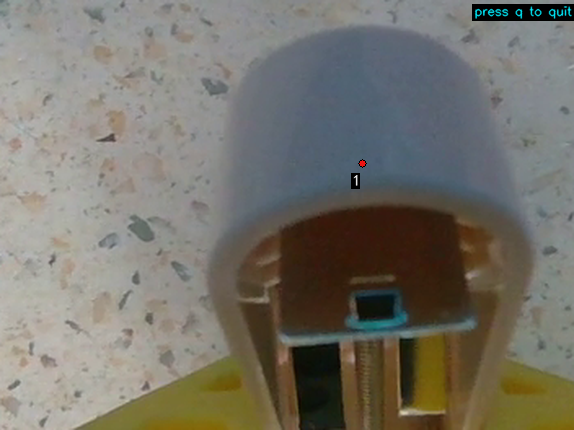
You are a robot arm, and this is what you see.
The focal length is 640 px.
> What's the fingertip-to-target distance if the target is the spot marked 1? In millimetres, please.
57 mm.
